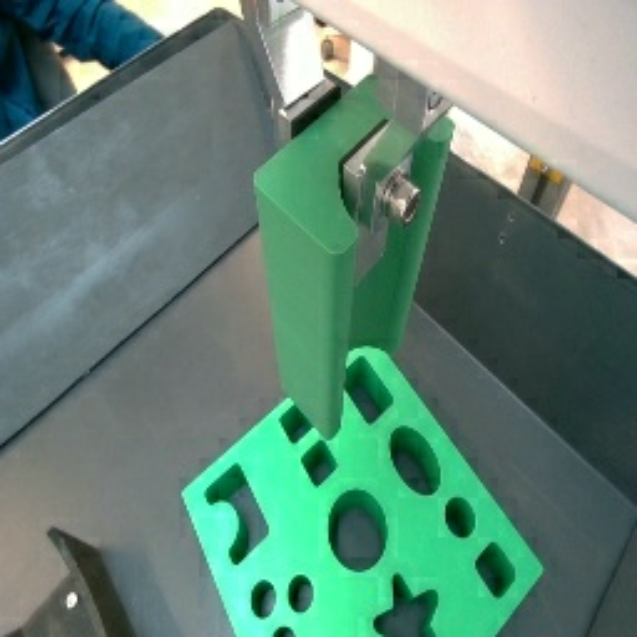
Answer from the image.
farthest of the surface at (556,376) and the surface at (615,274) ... the surface at (556,376)
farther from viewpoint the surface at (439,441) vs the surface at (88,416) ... the surface at (88,416)
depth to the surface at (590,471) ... 398 millimeters
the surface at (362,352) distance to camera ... 420 millimeters
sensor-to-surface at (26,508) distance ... 418 millimeters
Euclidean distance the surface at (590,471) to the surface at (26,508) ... 601 millimeters
